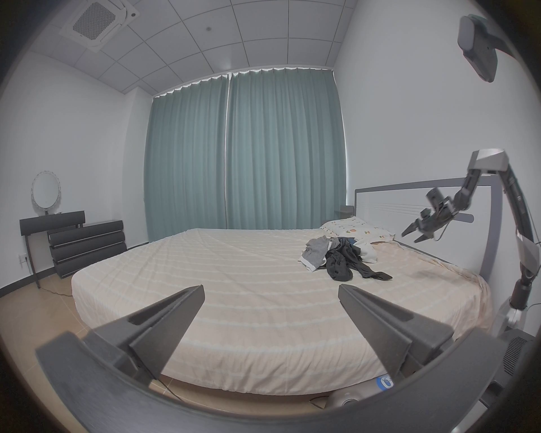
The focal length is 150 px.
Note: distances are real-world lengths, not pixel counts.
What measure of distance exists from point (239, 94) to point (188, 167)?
54.07 inches

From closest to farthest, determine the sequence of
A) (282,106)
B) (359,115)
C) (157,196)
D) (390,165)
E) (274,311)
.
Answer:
(274,311) < (390,165) < (359,115) < (282,106) < (157,196)

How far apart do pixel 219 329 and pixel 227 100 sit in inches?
103.96

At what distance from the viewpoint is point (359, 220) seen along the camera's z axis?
137.6cm

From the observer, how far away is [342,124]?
5.810ft

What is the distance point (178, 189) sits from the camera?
2071 millimetres

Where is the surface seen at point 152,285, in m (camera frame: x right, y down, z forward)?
(-0.495, 0.290, 0.475)

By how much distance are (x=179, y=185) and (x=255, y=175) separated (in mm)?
1240

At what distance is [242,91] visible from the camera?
1.81 metres

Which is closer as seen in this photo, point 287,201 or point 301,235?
point 301,235

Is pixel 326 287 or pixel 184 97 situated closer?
pixel 326 287

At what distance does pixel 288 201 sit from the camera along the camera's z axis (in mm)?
1972

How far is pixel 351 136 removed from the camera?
62.39 inches

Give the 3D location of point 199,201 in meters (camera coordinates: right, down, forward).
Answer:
(-1.059, -0.219, 2.070)

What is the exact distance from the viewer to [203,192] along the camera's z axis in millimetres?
2045

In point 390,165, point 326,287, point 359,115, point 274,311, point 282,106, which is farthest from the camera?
point 282,106

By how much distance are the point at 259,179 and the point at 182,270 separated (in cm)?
156.6

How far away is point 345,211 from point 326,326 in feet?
5.67

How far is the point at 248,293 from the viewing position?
497mm

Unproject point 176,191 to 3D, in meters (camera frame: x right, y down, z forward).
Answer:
(-1.498, -0.404, 2.077)

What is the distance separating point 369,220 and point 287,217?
103.8 centimetres

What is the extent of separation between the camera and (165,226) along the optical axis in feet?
7.12

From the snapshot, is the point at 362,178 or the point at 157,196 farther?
the point at 157,196
